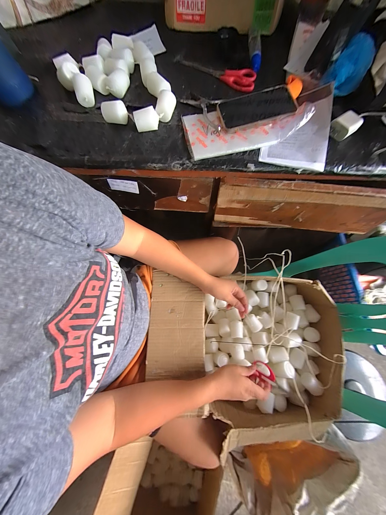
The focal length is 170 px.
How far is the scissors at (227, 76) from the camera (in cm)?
41.9
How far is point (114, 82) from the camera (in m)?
0.365
